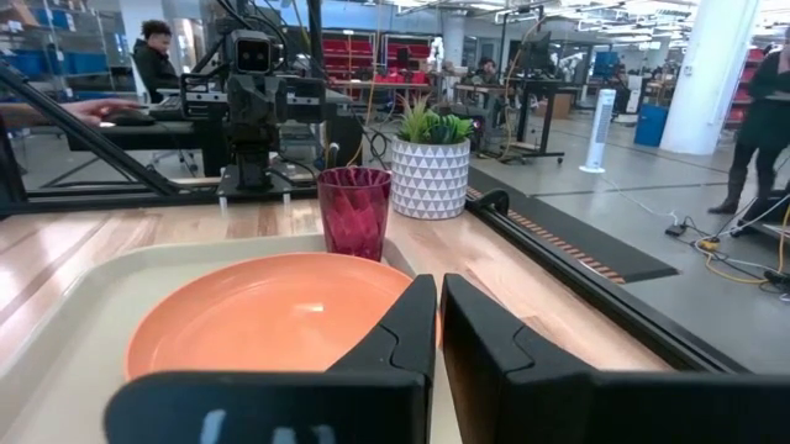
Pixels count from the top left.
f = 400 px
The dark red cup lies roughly 33.9 cm from the fingertips.
